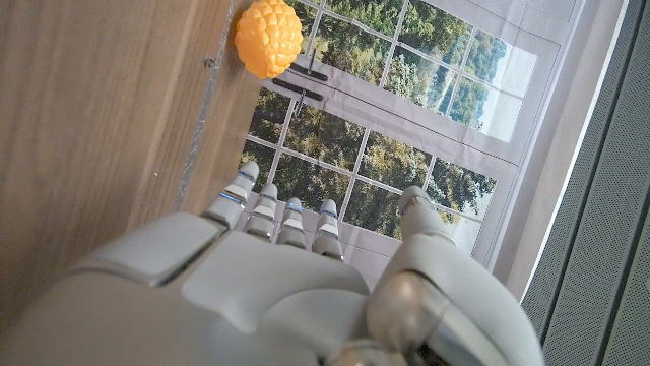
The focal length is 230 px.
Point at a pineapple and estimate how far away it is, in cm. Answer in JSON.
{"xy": [268, 38], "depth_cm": 29.1}
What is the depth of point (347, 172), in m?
0.577
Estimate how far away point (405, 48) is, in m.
0.579
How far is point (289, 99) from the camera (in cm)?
54.8
